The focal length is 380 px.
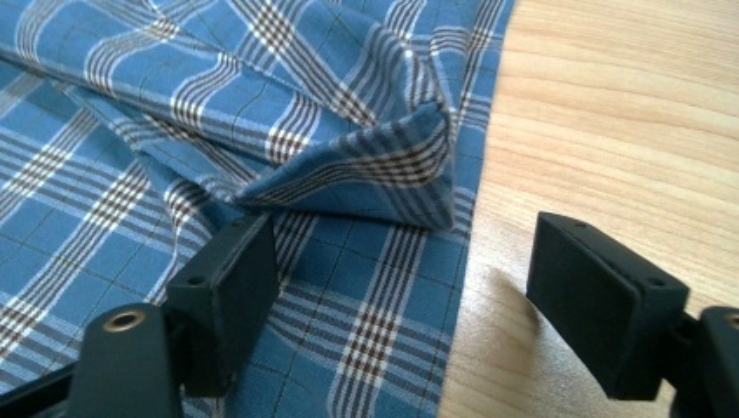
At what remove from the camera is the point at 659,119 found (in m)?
0.141

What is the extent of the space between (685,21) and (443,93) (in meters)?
0.136

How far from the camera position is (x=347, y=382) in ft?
0.267

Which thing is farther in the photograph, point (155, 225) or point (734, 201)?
point (734, 201)

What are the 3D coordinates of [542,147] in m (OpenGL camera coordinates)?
(0.061, 0.022, -0.133)

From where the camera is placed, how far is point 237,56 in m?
0.147

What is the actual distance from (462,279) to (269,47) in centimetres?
11.1

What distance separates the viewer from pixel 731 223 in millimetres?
118

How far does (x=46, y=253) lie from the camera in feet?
0.310

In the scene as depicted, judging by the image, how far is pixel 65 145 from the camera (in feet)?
0.387

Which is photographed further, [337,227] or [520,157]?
[520,157]

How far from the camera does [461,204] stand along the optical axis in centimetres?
11.8

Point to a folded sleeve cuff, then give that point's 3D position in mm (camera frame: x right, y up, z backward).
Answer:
[401,164], at (6, 8, -72)

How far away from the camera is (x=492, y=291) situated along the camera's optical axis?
10.6 cm

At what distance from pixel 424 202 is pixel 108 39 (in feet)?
0.470

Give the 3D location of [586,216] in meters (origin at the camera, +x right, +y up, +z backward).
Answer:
(0.068, -0.003, -0.119)
